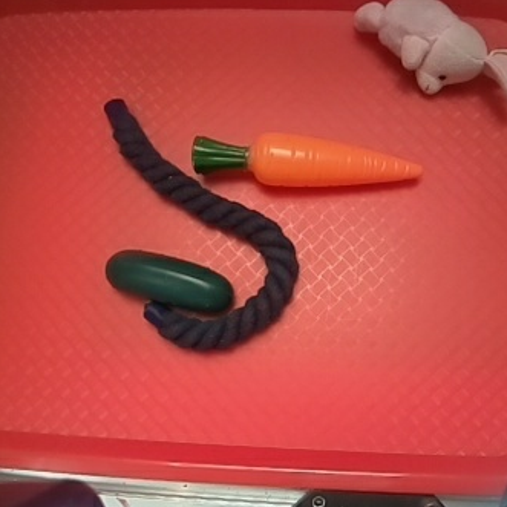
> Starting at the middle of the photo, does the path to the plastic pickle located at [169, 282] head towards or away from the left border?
towards
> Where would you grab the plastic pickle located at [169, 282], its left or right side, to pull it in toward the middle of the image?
right
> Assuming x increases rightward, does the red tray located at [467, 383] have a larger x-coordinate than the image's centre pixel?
yes
